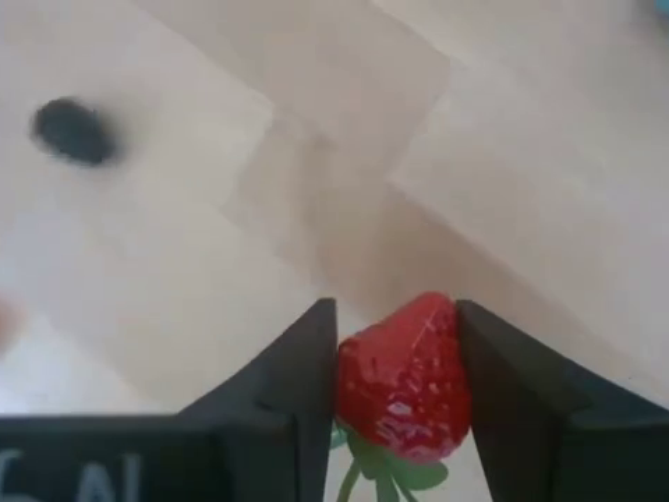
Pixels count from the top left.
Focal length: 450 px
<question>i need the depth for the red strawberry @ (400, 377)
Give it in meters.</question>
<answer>The depth is 0.090 m.</answer>
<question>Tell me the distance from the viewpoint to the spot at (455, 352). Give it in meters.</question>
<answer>Depth: 0.096 m.</answer>
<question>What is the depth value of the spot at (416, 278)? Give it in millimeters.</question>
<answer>It's 166 mm away.</answer>
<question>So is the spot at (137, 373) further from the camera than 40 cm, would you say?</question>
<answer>no</answer>
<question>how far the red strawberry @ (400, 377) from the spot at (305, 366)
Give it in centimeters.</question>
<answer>roughly 2.6 cm</answer>
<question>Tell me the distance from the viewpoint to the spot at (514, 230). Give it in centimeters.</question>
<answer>I'd say 15.4 cm.</answer>
